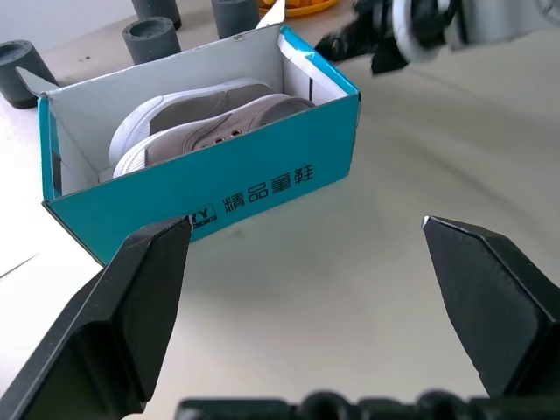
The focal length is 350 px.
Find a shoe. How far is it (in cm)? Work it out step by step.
Location: (189, 137)
Edge pixels: (119, 162), (302, 99)
Size in the image = √((302 - 119)² + (162 - 99)²) = 194 px
Actual size ≈ 14.8 cm
Depth = focal length × actual size / size in the image = 350 × 14.8 / 194 = 26.7 cm
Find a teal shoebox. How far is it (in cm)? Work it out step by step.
Location: (230, 181)
Edge pixels: (42, 170), (358, 114)
Size in the image = √((358 - 42)² + (170 - 114)²) = 321 px
Actual size ≈ 21.5 cm
Depth = focal length × actual size / size in the image = 350 × 21.5 / 321 = 23.4 cm
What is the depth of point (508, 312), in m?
0.067
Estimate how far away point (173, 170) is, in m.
0.216
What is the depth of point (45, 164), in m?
0.224
